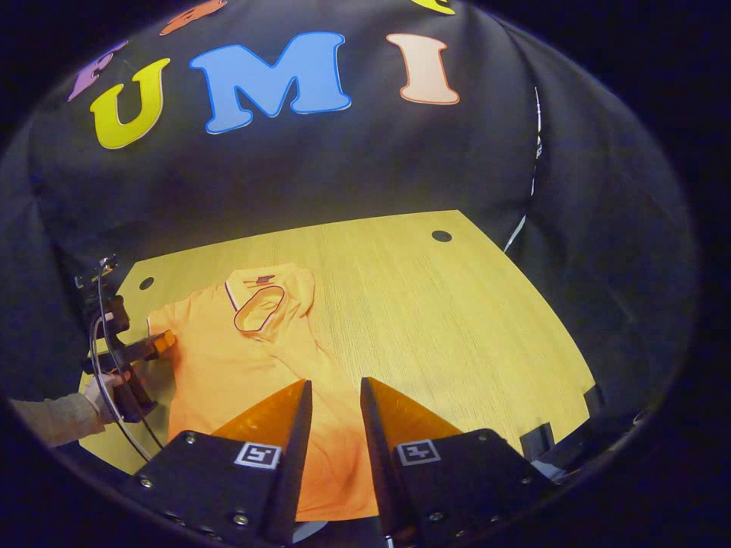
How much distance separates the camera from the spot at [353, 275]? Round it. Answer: 51 centimetres.
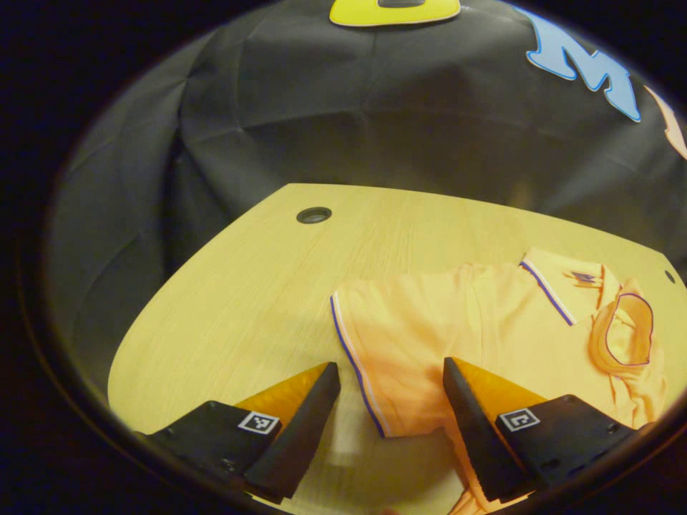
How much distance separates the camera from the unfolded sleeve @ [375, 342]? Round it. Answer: 17 centimetres.
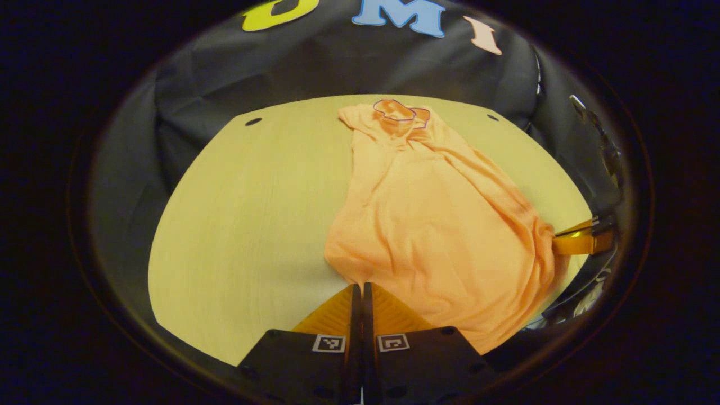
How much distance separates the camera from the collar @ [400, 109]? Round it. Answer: 34 centimetres.
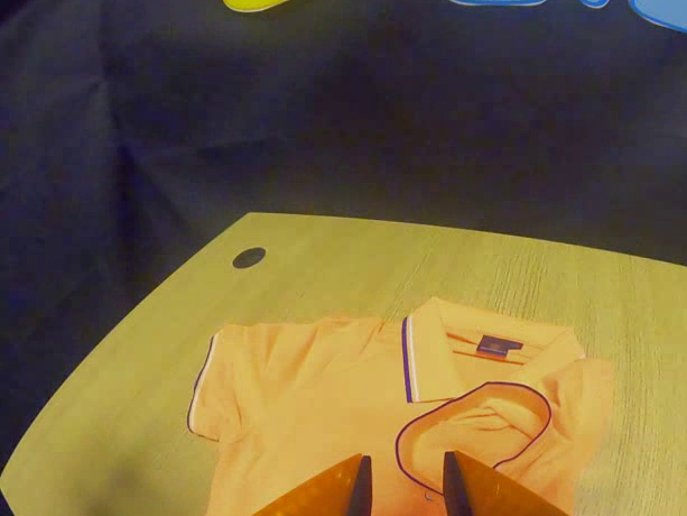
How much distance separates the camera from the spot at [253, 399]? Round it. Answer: 30 centimetres.
